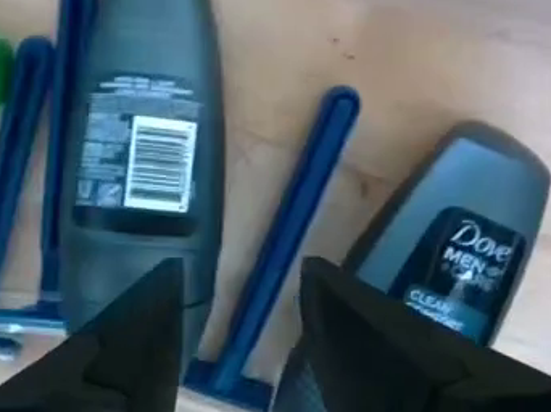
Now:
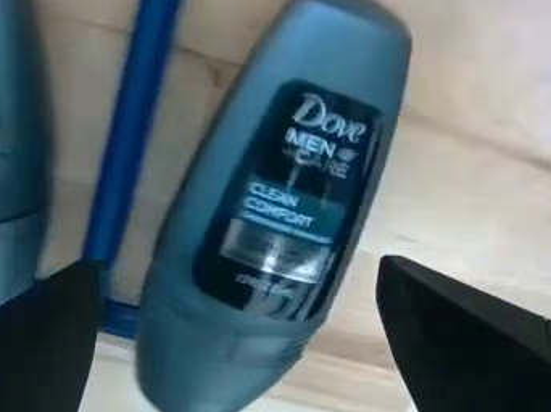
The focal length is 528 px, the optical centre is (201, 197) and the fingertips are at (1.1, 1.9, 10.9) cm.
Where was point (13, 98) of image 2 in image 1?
[209, 205]
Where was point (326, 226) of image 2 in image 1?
[472, 330]
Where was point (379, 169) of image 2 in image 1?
[516, 284]
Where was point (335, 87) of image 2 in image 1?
[488, 215]
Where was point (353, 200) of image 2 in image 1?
[494, 310]
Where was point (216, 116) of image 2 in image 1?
[376, 227]
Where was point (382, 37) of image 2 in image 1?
[527, 175]
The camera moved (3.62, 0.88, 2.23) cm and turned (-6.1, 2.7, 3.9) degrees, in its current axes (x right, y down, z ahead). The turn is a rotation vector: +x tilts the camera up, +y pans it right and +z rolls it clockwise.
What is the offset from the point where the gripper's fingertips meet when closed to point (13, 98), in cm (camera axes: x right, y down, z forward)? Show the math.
In image 1: (209, 205)
Lens distortion: small
Without the rotation = (209, 205) rotated by (6.1, -2.7, -3.9) degrees = (183, 149)
Disparity in x = 183 - 13 = 170 px
Pixels from centre = 183 - 201 = -18 px
Depth = (focal length * move right - pixels from centre * move ahead) / disparity = (528 * 3.62 - (-18) * 2.23) / 170 = (1911.36 - (-40.14)) / 170 = 1951.5 / 170 = 11.5 cm
Right of the camera = (x - centre x) * depth / focal length = (13 - 201) * 11.5 / 528 = -4.1 cm
Down from the camera = (y - centre y) * depth / focal length = (98 - 197) * 11.5 / 528 = -2.2 cm
From the fingertips = (right, down, depth) - fingertips = (-4.1, -2.2, 11.5) - (1.1, 1.9, 10.9) = (-5.2, -4.1, 0.6) cm
Between the fingers? no
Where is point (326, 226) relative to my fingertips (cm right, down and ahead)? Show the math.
In image 1: (472, 330)
Lens distortion: small
Without the rotation = (472, 330) rotated by (6.1, -2.7, -3.9) degrees = (443, 252)
Disparity in x = 443 - 326 = 117 px
Pixels from centre = 443 - 201 = 242 px
Depth = (focal length * move right - pixels from centre * move ahead) / disparity = (528 * 3.62 - 242 * 2.23) / 117 = (1911.36 - 539.66) / 117 = 1371.7 / 117 = 11.7 cm
Right of the camera = (x - centre x) * depth / focal length = (326 - 201) * 11.7 / 528 = 2.8 cm
Down from the camera = (y - centre y) * depth / focal length = (226 - 197) * 11.7 / 528 = 0.6 cm
From the fingertips = (right, down, depth) - fingertips = (2.8, 0.6, 11.7) - (1.1, 1.9, 10.9) = (1.7, -1.3, 0.8) cm
Between the fingers? maybe
